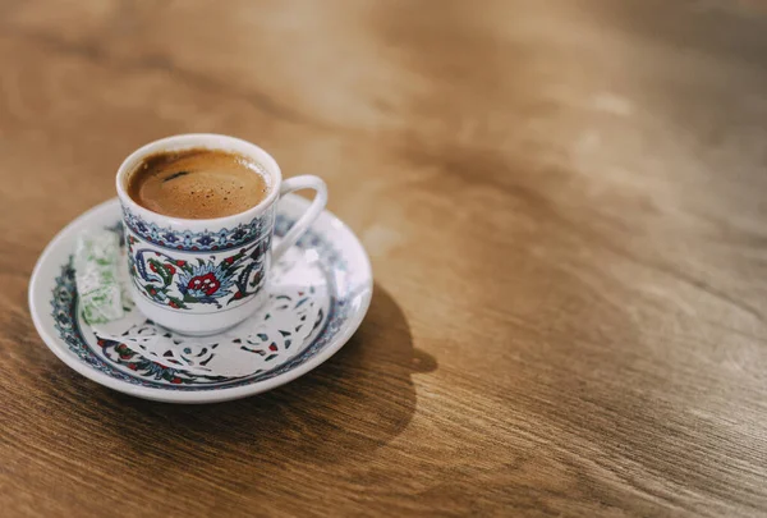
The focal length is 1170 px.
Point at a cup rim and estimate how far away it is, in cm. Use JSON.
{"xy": [210, 145], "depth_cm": 44.3}
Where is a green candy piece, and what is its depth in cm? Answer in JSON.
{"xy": [99, 275], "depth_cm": 42.2}
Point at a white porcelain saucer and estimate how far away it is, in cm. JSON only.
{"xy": [224, 358], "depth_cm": 40.8}
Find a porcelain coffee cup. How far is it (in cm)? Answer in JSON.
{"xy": [209, 247], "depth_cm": 39.8}
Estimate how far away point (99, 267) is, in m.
0.427
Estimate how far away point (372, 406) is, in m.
0.401
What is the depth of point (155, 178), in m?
0.427
